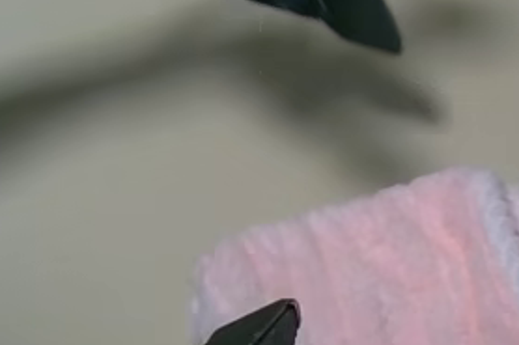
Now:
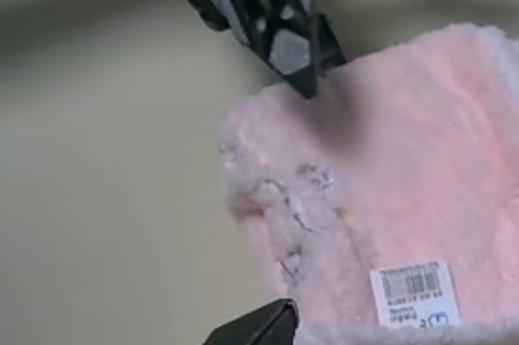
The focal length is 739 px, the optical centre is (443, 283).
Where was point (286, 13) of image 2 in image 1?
moved
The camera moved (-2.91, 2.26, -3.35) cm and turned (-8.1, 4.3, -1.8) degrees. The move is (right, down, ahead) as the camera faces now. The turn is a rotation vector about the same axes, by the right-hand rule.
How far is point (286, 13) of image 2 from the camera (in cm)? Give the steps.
Same point in image 1: it moved, so can't triangulate
Depth by eye ~ 25.1 cm
